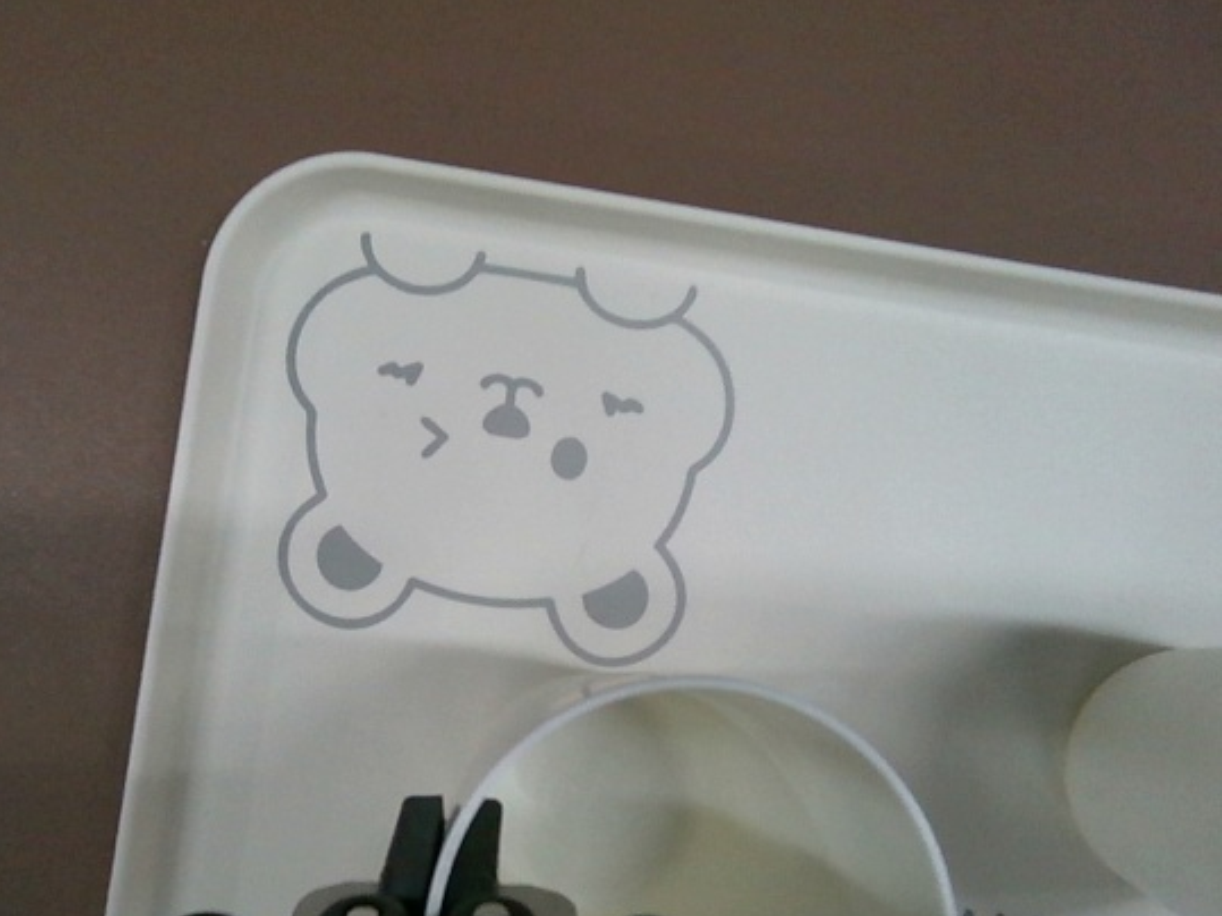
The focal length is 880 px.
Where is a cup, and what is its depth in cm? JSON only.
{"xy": [1143, 756], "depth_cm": 17.9}
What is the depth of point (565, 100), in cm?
20.7
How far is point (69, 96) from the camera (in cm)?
20.3
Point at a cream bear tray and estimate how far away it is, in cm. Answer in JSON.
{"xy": [520, 431], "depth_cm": 20.3}
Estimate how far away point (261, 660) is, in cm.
20.0
